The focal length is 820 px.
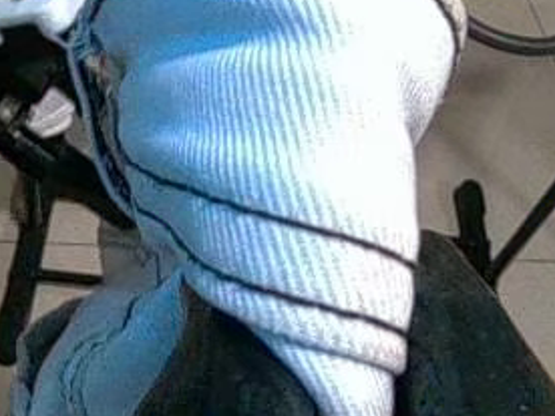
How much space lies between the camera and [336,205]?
65 millimetres

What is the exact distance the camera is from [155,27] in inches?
3.07

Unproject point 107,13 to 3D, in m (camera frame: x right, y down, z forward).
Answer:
(-0.018, -0.020, 0.084)

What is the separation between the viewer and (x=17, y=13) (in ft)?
1.124

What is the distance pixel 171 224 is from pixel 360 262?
0.019 m

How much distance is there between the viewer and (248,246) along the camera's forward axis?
6.6 centimetres

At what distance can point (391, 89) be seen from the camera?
6.9 cm

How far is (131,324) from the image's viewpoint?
11.1 centimetres

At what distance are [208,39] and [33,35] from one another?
0.999ft

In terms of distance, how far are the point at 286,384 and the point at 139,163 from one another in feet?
0.092

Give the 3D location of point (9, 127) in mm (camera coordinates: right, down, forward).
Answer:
(-128, -38, 381)

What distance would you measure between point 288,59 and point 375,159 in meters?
0.011

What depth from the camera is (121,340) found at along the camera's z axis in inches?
4.47

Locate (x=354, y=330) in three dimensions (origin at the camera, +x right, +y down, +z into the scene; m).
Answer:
(0.006, 0.010, 0.065)

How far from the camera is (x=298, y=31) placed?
0.221ft

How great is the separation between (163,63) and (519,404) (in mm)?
43

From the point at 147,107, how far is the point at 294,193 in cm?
2.1

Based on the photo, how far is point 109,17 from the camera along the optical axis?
0.083 meters
